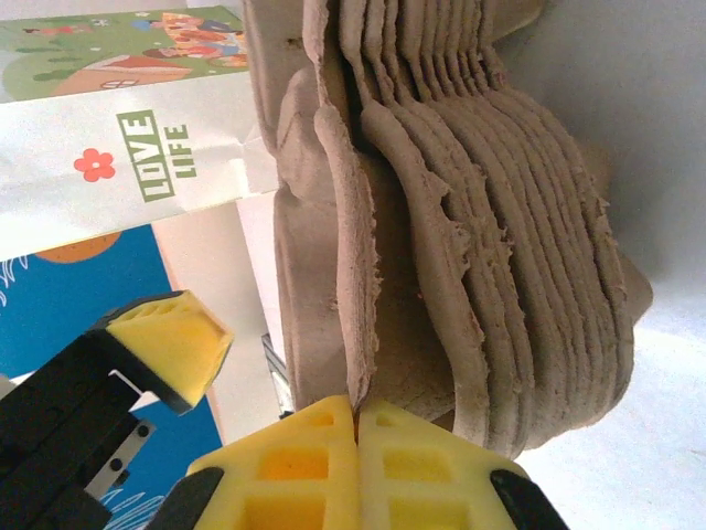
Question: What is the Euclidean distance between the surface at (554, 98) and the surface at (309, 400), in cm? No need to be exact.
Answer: 15 cm

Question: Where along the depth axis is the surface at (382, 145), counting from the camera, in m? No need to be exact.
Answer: 0.11 m

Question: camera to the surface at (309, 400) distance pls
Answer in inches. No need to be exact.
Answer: 7 in

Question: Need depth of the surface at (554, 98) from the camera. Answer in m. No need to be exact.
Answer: 0.16 m

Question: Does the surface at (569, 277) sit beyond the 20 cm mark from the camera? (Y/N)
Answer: N

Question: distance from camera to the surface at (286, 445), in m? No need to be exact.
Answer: 0.07 m

